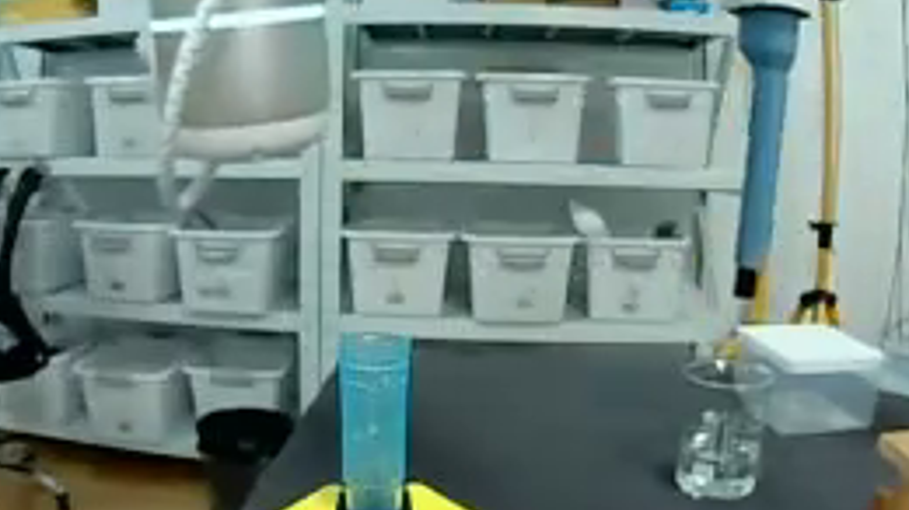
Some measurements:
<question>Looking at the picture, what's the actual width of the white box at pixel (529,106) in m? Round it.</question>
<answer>0.24</answer>
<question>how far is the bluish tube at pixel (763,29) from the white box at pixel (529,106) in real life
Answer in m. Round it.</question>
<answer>1.72</answer>
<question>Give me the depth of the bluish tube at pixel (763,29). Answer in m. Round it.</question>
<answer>0.19</answer>
